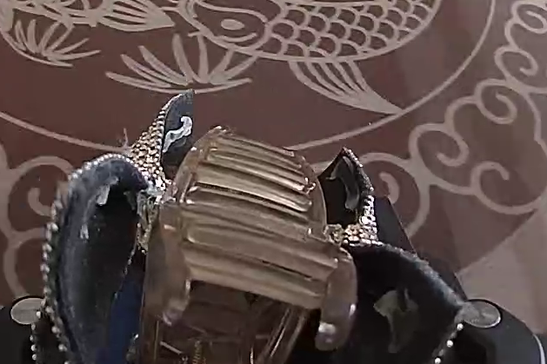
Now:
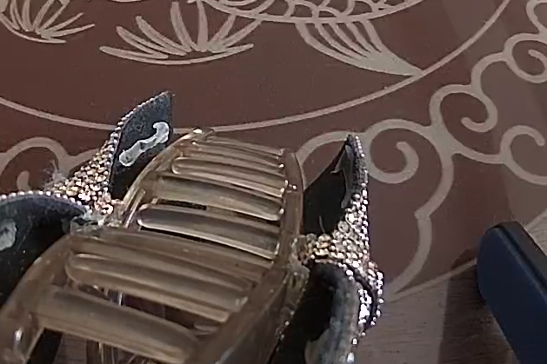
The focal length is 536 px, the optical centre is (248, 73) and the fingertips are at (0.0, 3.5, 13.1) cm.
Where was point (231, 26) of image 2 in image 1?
[230, 60]
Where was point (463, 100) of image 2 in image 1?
[437, 137]
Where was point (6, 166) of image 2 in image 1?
[16, 182]
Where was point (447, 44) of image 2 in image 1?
[424, 87]
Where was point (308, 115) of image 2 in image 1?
[300, 145]
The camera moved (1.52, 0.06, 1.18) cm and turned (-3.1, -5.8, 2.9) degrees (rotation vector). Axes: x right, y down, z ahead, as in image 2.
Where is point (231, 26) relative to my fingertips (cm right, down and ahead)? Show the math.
Same point in image 1: (230, 60)
Lens distortion: small
With the camera's turn undone = (230, 60) rotated by (3.1, 5.8, -2.9) degrees = (283, 30)
Parallax in x = 283 - 231 = 52 px
Pixels from centre = 283 - 248 = 35 px
Depth = (focal length × move right - pixels from centre × move ahead) / parallax = (536 × 1.52 - 35 × 1.18) / 52 = (814.72 - 41.3) / 52 = 773.42 / 52 = 14.9 cm
Right of the camera = (x - centre x) × depth / focal length = (231 - 248) × 14.9 / 536 = -0.5 cm
Down from the camera = (y - centre y) × depth / focal length = (26 - 73) × 14.9 / 536 = -1.3 cm
From the fingertips = (right, down, depth) - fingertips = (-0.5, -1.3, 14.9) - (0.0, 3.5, 13.1) = (-0.5, -4.8, 1.8) cm
Between the fingers? no
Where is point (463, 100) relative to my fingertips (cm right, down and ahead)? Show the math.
Same point in image 1: (437, 137)
Lens distortion: large, but it has little effect on this depth
With the camera's turn undone = (437, 137) rotated by (3.1, 5.8, -2.9) degrees = (502, 98)
Parallax in x = 502 - 463 = 39 px
Pixels from centre = 502 - 248 = 254 px
Depth = (focal length × move right - pixels from centre × move ahead) / parallax = (536 × 1.52 - 254 × 1.18) / 39 = (814.72 - 299.72) / 39 = 515 / 39 = 13.2 cm
Right of the camera ≈ 5.6 cm
Down from the camera ≈ 0.7 cm
From the fingertips = (right, down, depth) - fingertips = (5.6, 0.7, 13.2) - (0.0, 3.5, 13.1) = (5.6, -2.8, 0.1) cm
Between the fingers? no
